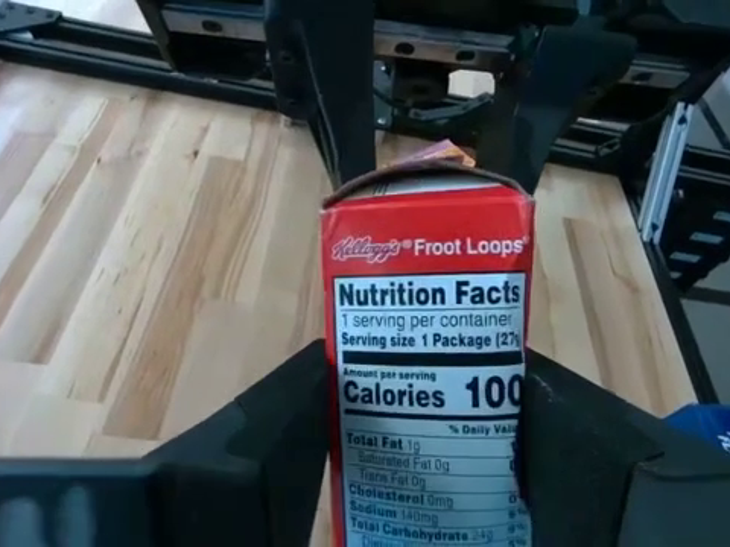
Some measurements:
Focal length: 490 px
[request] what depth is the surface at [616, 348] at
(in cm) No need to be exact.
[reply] 46 centimetres.
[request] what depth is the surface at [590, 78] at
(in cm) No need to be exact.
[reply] 14 centimetres.
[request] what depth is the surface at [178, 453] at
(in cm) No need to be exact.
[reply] 6 centimetres.
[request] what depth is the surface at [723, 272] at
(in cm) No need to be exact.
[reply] 187 centimetres.
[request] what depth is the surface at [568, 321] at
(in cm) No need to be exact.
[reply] 47 centimetres.
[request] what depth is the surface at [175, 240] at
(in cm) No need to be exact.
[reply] 44 centimetres.
